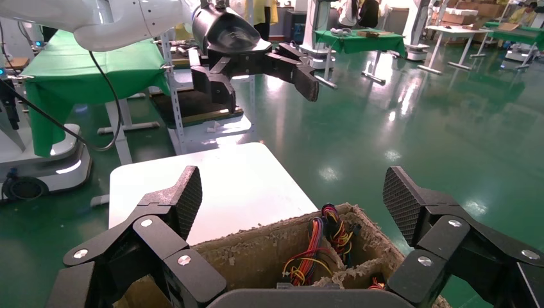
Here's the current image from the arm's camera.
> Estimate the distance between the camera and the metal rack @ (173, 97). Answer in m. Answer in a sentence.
The metal rack @ (173, 97) lies at roughly 1.49 metres from the camera.
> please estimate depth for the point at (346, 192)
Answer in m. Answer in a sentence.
The camera sees the point at (346, 192) at a depth of 2.03 metres.
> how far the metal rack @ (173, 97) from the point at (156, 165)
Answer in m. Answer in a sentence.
Taking depth into account, the metal rack @ (173, 97) and the point at (156, 165) are 0.60 metres apart.
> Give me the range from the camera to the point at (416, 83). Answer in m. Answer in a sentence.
From the lens, the point at (416, 83) is about 4.11 metres away.
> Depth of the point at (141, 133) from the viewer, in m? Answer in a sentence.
In camera coordinates, the point at (141, 133) has a depth of 2.41 metres.
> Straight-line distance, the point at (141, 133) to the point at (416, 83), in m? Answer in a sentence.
The actual distance between the point at (141, 133) and the point at (416, 83) is close to 3.76 metres.
